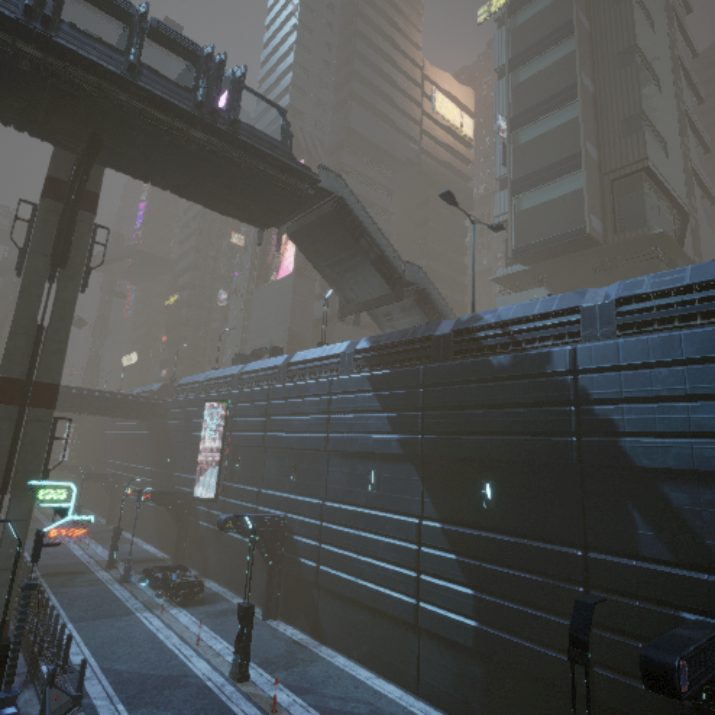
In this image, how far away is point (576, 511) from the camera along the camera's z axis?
14023mm

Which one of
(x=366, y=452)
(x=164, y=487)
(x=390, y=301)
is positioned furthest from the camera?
(x=164, y=487)

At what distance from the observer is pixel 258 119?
58.6 meters

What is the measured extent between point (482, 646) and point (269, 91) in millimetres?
62197

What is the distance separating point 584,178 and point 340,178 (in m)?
19.7

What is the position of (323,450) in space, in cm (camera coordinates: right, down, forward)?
(-176, 459, 2301)

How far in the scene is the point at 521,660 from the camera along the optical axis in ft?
46.6

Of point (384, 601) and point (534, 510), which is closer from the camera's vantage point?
point (534, 510)

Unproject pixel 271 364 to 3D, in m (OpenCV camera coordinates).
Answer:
(-5.62, 0.38, 29.51)

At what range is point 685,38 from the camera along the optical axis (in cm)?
4985

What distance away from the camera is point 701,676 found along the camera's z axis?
373 inches

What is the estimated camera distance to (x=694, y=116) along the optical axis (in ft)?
149

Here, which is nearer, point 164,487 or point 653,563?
point 653,563

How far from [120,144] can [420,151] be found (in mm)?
52161

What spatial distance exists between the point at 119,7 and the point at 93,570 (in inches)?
1188

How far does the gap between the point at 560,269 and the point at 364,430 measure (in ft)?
79.0

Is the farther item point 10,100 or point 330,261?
point 330,261

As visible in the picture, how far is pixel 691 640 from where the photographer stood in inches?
385

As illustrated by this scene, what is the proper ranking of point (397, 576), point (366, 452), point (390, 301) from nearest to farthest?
1. point (397, 576)
2. point (366, 452)
3. point (390, 301)

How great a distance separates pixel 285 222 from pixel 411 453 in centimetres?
1551

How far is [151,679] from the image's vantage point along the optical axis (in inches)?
637

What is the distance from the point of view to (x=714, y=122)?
267ft

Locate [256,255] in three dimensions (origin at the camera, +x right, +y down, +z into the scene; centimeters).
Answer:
(-1285, -1294, 5755)
